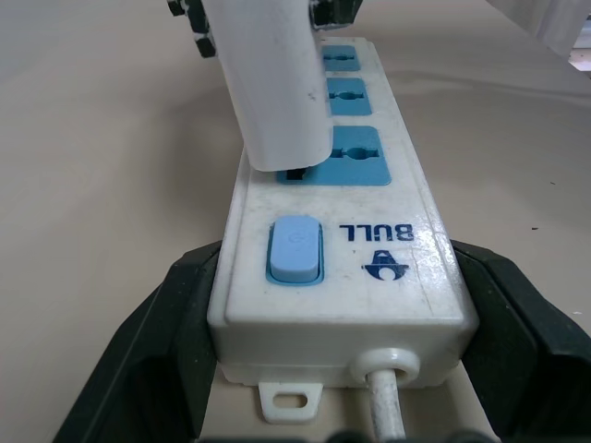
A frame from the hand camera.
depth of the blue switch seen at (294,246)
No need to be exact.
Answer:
3 inches
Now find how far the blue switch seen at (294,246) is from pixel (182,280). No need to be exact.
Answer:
1 inch
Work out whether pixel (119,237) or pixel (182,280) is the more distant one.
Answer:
pixel (119,237)
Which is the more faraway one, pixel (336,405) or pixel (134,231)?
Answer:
pixel (134,231)
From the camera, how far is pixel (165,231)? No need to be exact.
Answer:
5 inches
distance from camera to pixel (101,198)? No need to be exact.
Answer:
6 inches
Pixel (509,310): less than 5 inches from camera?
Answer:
yes
